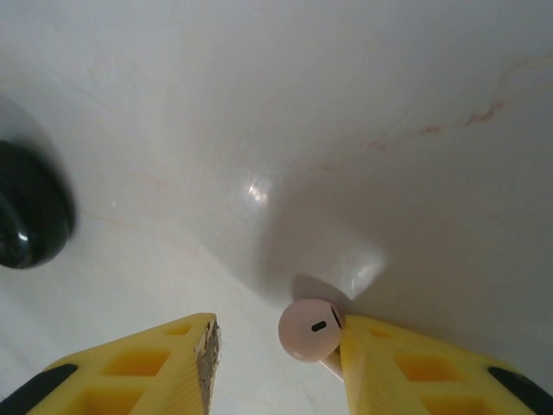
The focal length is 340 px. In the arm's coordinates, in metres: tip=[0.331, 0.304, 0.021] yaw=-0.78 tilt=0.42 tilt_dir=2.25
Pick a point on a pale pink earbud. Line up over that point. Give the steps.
Pale pink earbud: at (309, 324)
Where the gripper would land: (279, 328)
Error right in the picture ≈ 0.010 m
Error up in the picture ≈ 0.008 m
Picture right, in the arm's axes = (cos(yaw), sin(yaw)) = (cos(-0.78), sin(-0.78)) = (0.711, -0.703)
Picture up, in the arm's axes = (-sin(yaw), cos(yaw)) = (0.703, 0.711)
Move = error right · picture right + error up · picture up = 0.010 · (0.711, -0.703) + 0.008 · (0.703, 0.711) = (0.013, -0.001) m
Goal = tip + move = (0.331, 0.304) + (0.013, -0.001) = (0.344, 0.303) m
Length of the move = √(0.013² + (-0.001)²) = 0.013 m
Lined up already (within 0.02 m)? 0.013 < 0.02, so yes
